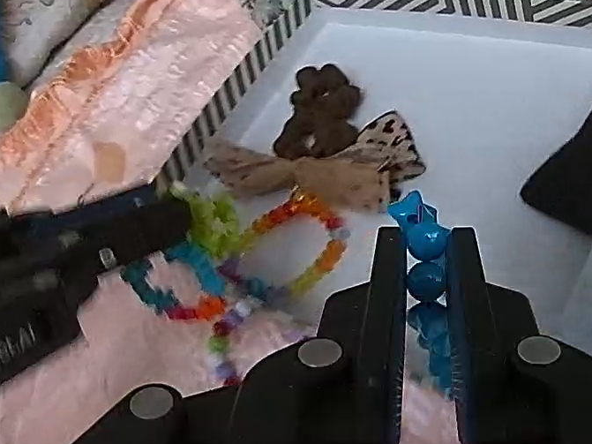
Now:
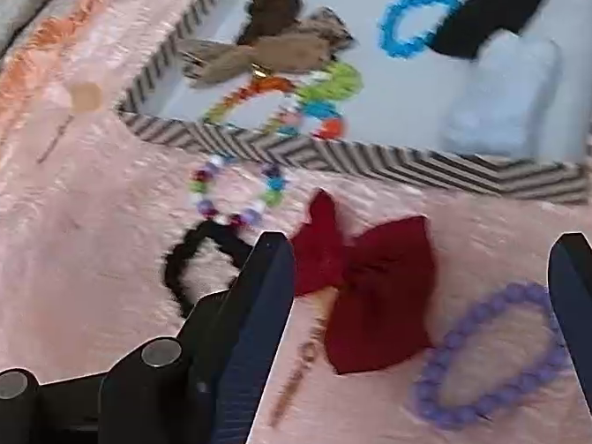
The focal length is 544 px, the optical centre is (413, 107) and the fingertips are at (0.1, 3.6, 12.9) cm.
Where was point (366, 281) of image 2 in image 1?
out of view
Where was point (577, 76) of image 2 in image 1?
out of view
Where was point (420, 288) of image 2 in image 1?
out of view
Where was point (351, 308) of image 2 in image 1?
out of view
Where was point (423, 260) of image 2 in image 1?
out of view
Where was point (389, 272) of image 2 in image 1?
out of view
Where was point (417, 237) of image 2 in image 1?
out of view
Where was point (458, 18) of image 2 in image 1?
[562, 158]
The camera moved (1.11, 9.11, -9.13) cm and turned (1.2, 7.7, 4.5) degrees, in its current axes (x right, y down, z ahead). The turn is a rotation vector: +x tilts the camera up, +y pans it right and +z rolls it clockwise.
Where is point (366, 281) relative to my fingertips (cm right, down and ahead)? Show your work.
Match in image 1: out of view, so can't triangulate
Depth by eye ≈ 24.4 cm
Right of the camera ≈ -2.2 cm
Down from the camera ≈ 8.1 cm
Offset = (right, down, depth) − fingertips = (-2.2, 8.1, 24.4) − (0.1, 3.6, 12.9) = (-2.3, 4.5, 11.5) cm
Is that point where the fingertips would close? no
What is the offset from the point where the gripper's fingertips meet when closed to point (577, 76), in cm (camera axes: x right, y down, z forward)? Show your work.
Match in image 1: out of view, so can't triangulate
Depth by eye ≈ 32.1 cm
Right of the camera ≈ 10.0 cm
Down from the camera ≈ -1.9 cm
Offset = (right, down, depth) − fingertips = (10.0, -1.9, 32.1) − (0.1, 3.6, 12.9) = (9.9, -5.5, 19.2) cm
Is that point where the fingertips would close? no
